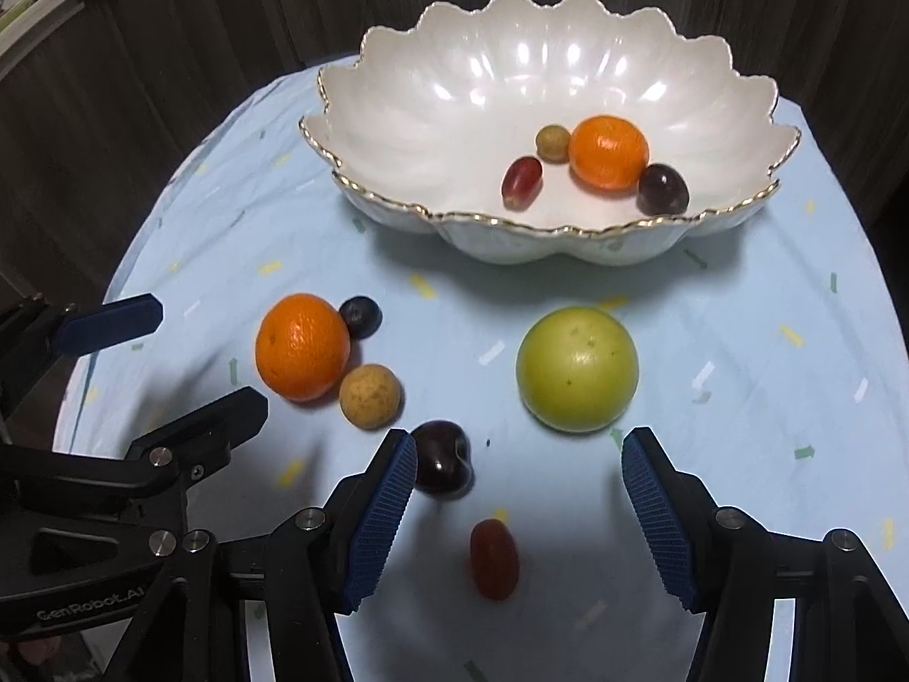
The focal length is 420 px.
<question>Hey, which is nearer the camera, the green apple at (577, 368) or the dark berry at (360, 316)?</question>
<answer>That would be the green apple.</answer>
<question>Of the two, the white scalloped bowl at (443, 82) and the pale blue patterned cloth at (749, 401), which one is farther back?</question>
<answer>Probably the white scalloped bowl.</answer>
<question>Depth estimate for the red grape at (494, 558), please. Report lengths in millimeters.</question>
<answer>Estimated at 134 millimeters.</answer>
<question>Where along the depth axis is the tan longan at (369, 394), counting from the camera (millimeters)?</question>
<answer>Depth: 160 millimeters.</answer>
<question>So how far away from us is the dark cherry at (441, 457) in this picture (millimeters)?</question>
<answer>Maybe 146 millimeters.</answer>
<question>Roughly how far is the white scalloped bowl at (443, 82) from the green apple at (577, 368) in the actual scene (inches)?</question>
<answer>That's roughly 10.0 inches.</answer>
